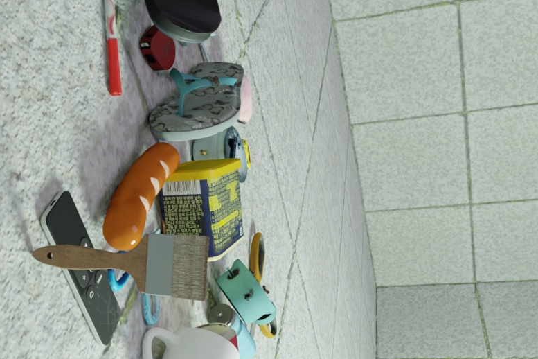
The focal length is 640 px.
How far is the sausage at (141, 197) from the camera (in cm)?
64.2
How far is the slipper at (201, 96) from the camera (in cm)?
79.1
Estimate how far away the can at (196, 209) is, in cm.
77.3
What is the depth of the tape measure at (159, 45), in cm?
75.5
